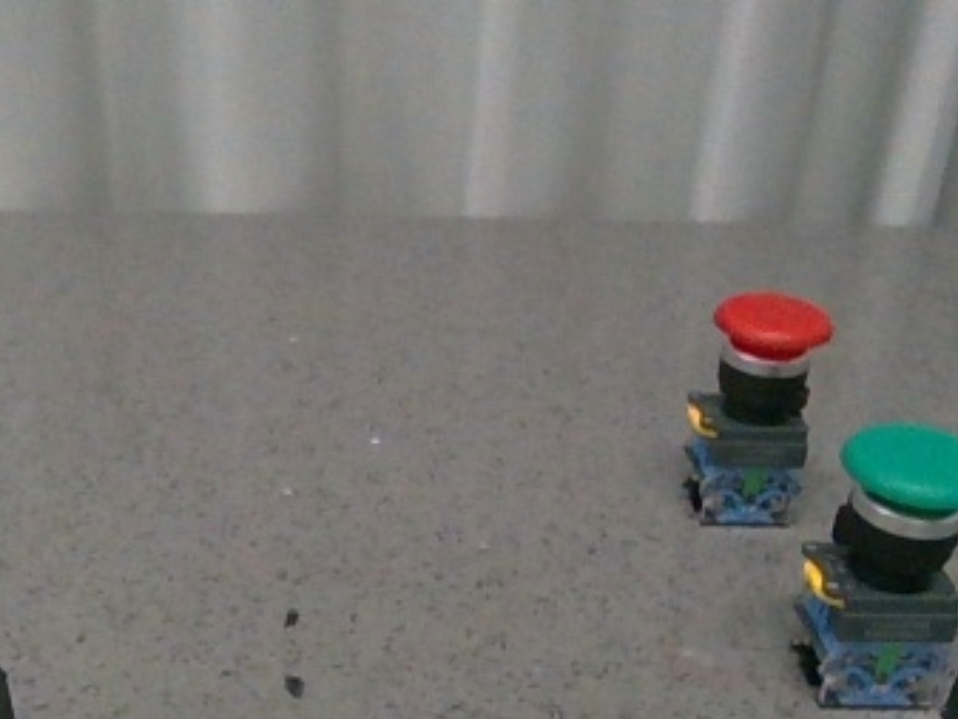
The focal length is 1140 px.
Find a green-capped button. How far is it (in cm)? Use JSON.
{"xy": [922, 470], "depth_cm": 29.4}
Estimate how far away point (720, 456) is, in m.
0.39
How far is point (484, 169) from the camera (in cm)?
70.1
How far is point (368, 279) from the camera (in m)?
0.62
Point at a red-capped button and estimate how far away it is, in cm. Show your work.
Location: (771, 328)
Edges: (720, 326), (831, 326)
Apparent span = 831 − 720 = 111 px
True span ≈ 3.5 cm
Distance = focal length × true span / apparent span = 1140 × 3.5 / 111 = 35.9 cm
